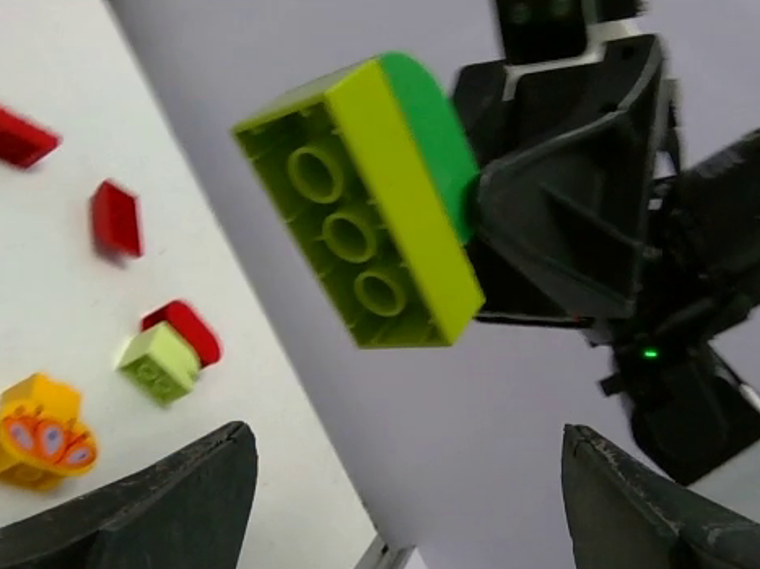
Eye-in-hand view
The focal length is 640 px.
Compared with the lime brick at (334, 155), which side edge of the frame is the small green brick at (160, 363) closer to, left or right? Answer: left
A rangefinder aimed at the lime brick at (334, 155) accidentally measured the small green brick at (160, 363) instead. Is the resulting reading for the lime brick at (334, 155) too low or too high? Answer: too high
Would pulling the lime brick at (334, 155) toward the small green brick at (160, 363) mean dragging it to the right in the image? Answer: no
